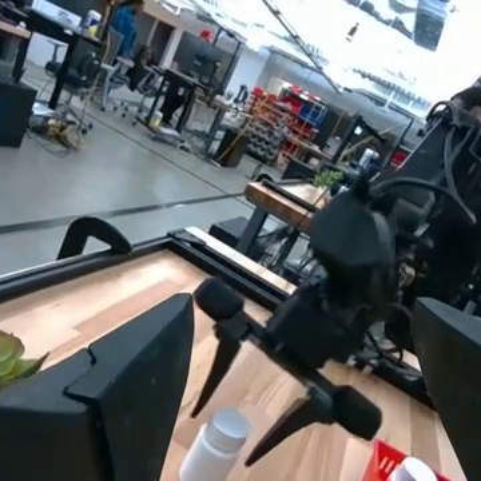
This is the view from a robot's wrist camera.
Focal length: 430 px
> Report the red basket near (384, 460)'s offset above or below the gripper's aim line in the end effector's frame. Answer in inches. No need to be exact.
12 inches down
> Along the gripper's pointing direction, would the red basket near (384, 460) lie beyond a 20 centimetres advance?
yes
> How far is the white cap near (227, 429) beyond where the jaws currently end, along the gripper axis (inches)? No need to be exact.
7 inches
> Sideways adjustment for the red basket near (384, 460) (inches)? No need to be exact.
4 inches to the right
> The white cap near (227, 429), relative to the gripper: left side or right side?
left
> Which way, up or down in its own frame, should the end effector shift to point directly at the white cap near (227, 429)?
down
